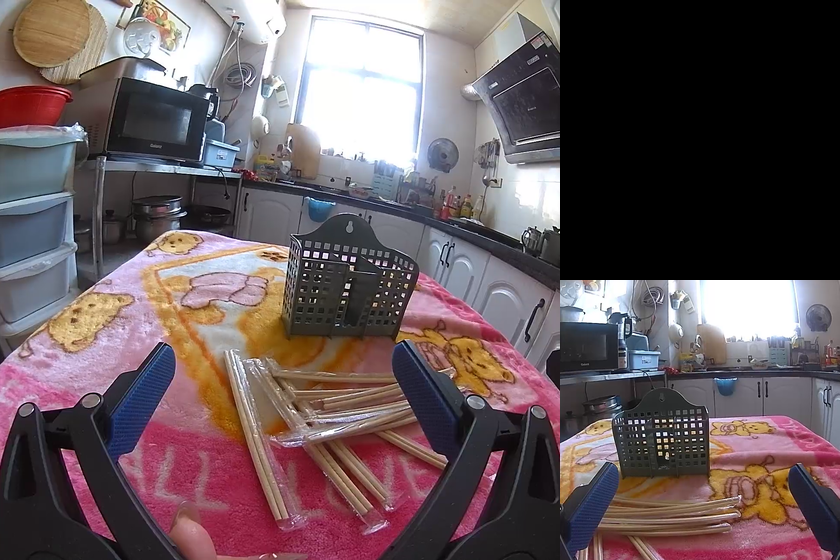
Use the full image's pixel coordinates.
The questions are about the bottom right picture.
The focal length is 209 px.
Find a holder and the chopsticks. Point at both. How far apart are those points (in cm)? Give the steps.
Holder: pixel (664, 440), depth ~ 36.8 cm
Chopsticks: pixel (668, 515), depth ~ 25.3 cm
Gap across the image ~ 9.0 cm
Depth gap = 36.8 - 25.3 = 11.5 cm
Straight-line distance = sqrt(gap across the image**2 + depth gap**2) = sqrt(9.0**2 + 11.5**2) = 14.6 cm
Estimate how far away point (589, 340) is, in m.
0.92
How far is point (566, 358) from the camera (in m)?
0.83
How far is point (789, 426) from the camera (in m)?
0.65
